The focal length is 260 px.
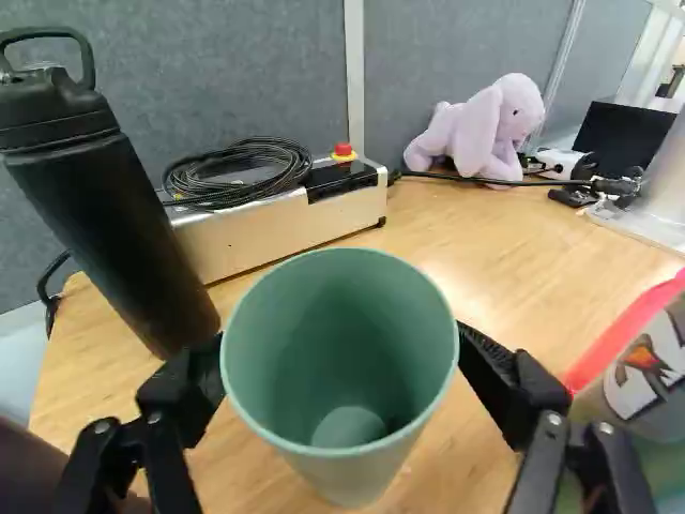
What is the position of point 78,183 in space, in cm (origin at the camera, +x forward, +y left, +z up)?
(15.7, 17.3, 5.3)

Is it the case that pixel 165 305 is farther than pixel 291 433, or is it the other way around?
pixel 165 305

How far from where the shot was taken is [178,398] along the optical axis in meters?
0.11

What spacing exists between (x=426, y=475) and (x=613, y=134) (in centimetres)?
127.7

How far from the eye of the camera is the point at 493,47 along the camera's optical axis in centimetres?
66.1

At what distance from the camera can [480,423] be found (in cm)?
21.3

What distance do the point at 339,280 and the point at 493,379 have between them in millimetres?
94

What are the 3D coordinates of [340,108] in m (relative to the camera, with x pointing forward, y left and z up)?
(0.522, 0.022, 0.325)

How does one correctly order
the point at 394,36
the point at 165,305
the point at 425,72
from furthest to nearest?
the point at 425,72 → the point at 394,36 → the point at 165,305

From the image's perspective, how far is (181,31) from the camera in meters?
0.34

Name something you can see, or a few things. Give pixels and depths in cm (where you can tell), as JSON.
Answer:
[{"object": "lilac plush toy", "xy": [477, 134], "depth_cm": 50.6}, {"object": "green cup", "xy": [348, 462]}, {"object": "black bottle", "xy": [106, 213], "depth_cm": 17.3}, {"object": "honey-tan table", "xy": [488, 269], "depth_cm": 36.4}]

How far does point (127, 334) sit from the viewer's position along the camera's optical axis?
0.964 ft

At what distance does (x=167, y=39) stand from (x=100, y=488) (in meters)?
0.50

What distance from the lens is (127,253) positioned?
0.19 metres

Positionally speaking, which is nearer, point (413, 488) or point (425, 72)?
point (413, 488)

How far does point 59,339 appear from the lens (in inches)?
11.37

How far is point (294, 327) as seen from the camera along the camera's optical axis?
0.482ft

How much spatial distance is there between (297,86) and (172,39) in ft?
0.62
